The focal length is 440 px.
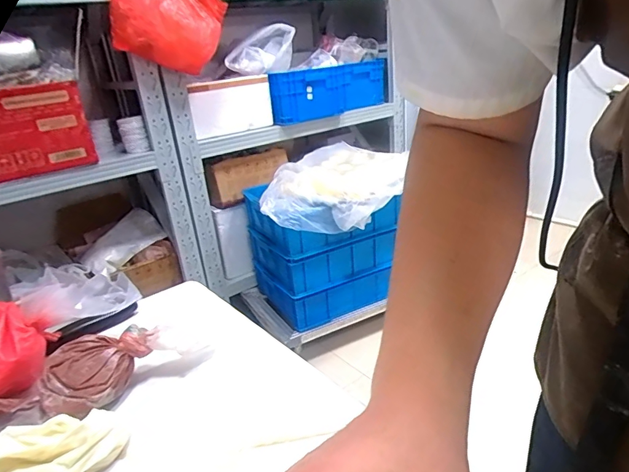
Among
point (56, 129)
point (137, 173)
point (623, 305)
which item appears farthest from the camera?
point (137, 173)

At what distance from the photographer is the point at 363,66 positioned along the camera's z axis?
221.6 centimetres

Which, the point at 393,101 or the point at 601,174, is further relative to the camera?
the point at 393,101

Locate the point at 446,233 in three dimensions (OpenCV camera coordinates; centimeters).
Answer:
(8.6, -0.1, 28.9)

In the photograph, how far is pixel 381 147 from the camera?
7.977 ft

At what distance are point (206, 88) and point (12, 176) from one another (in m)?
0.747

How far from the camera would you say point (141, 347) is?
38.3 cm

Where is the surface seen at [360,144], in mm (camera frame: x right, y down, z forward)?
(261, -521, 2532)

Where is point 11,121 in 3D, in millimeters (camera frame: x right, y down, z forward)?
(-839, -315, 1237)

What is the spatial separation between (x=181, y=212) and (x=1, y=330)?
54.72 inches

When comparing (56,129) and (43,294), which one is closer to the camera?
(43,294)

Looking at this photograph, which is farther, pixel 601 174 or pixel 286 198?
pixel 286 198

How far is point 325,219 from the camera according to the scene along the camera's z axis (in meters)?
1.564

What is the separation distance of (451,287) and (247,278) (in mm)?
1790

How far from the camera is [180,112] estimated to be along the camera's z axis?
5.309 ft

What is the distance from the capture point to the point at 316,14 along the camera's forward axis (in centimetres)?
258.8

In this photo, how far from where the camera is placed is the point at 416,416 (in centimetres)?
20.9

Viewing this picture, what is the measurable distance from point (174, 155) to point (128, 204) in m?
0.596

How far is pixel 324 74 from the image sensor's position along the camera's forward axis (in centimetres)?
198.6

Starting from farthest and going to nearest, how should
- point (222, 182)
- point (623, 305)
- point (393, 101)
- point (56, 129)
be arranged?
point (393, 101), point (222, 182), point (56, 129), point (623, 305)

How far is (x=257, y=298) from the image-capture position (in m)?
2.029

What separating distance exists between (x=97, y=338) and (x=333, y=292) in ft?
4.549

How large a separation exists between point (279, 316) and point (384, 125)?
1204 millimetres
